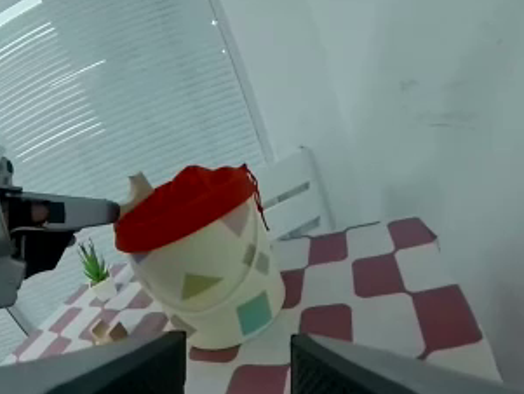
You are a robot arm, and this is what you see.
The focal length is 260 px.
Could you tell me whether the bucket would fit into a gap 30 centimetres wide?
Yes.
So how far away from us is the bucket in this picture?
Around 26.6 centimetres.
